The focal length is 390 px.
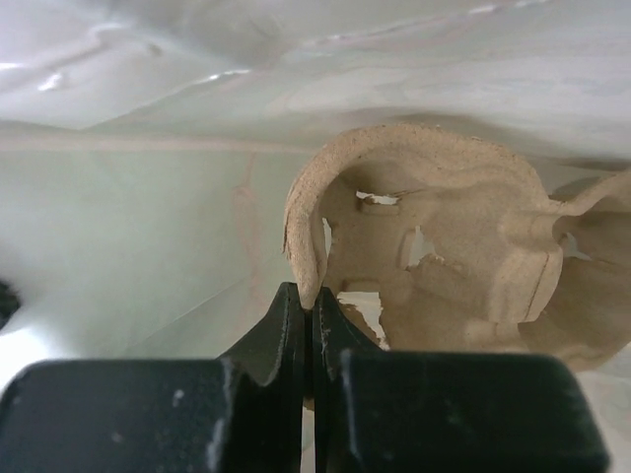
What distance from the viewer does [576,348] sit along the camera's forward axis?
0.566 ft

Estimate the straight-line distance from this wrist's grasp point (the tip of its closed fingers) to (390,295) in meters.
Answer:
0.047

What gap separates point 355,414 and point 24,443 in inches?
1.01

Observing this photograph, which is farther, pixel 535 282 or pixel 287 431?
pixel 535 282

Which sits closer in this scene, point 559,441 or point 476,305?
point 559,441

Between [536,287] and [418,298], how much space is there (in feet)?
0.157

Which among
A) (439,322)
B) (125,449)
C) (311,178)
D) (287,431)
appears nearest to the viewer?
(125,449)

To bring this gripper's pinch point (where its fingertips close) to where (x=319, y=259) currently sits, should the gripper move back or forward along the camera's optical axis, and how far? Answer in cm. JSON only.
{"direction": "back", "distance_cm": 2.7}

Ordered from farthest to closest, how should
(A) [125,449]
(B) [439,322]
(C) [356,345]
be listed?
1. (B) [439,322]
2. (C) [356,345]
3. (A) [125,449]

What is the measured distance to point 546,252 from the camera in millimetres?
146

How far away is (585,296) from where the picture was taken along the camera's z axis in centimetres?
18.2

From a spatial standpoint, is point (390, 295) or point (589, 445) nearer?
point (589, 445)

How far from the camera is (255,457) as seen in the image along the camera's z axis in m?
0.045

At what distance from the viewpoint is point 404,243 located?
0.174 meters

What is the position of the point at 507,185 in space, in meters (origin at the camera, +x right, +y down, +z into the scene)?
(0.069, -0.019, 0.140)

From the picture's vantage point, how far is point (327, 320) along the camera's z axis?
98 millimetres

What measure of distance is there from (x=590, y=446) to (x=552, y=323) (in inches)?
7.02

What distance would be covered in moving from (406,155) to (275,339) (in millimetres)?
77

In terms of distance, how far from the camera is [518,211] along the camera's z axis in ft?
0.473

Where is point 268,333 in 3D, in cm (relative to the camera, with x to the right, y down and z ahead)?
(-1.1, 2.2, 8.9)

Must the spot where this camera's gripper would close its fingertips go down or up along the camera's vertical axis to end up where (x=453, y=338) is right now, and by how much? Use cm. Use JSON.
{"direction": "down", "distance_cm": 2.3}

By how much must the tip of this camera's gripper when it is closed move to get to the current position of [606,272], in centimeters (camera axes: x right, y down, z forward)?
(13.7, -0.3, 2.7)

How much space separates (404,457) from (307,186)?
3.52 inches

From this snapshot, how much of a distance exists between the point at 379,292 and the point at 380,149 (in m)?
0.076

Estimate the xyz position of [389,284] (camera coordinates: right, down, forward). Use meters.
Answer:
(0.033, 0.021, 0.176)

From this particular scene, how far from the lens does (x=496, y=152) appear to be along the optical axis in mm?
128

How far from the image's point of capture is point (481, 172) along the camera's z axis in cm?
13.8
